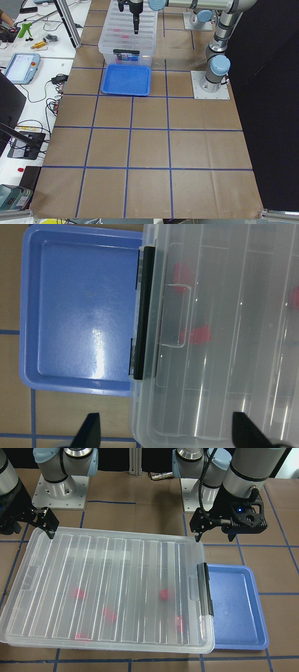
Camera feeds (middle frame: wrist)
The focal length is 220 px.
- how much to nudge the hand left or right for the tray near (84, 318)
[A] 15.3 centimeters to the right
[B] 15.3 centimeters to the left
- [B]
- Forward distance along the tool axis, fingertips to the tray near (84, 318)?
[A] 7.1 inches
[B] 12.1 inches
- [B]
